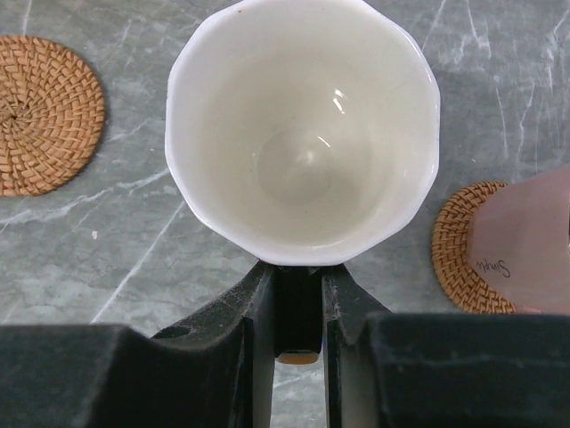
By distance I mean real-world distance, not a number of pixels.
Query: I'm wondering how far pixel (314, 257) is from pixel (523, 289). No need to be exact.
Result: 5 in
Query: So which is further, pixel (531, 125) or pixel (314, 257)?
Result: pixel (531, 125)
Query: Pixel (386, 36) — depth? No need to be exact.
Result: 5 in
